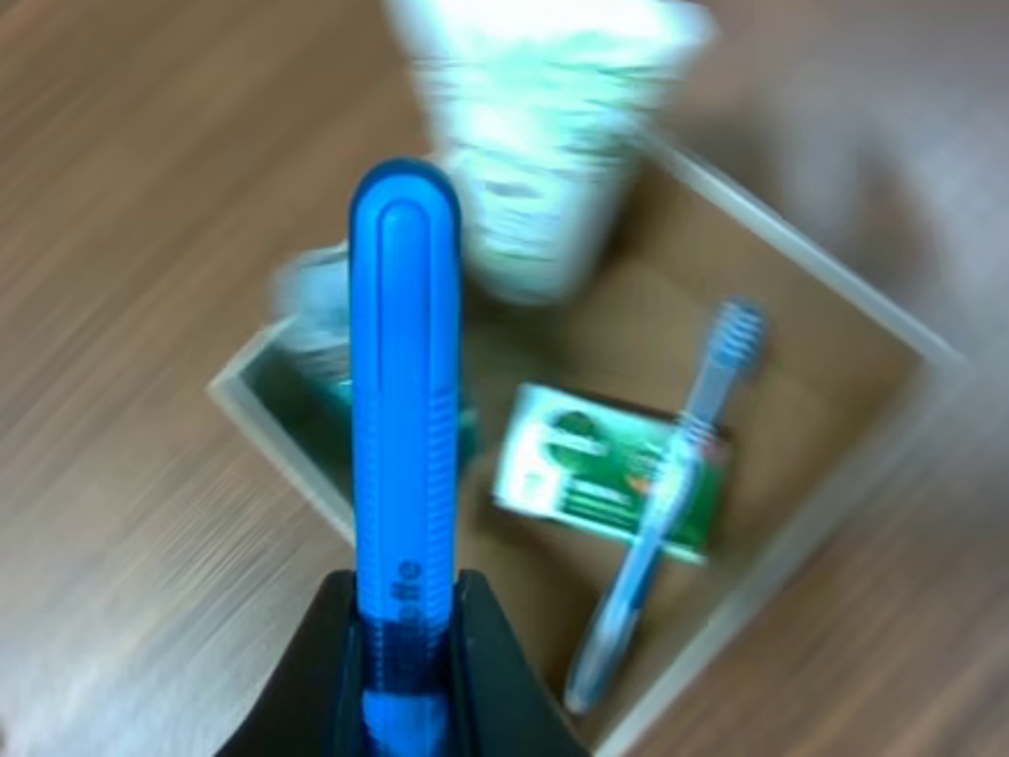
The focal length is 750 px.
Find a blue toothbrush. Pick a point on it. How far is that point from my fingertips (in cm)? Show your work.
Where the fingertips would meet: at (404, 608), depth ≈ 9.5 cm
Blue toothbrush: at (732, 348), depth ≈ 33.7 cm
Forward = object depth − fingertip depth = 33.7 − 9.5 = 24.2 cm
Right of the fingertips ≈ 14.5 cm
Down from the fingertips ≈ -3.1 cm
Total distance = √(forward² + right² + down²) = √(24.2² + 14.5² + (-3.1)²) = 28.4 cm
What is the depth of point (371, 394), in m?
0.076
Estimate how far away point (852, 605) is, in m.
0.321
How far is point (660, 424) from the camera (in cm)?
32.9
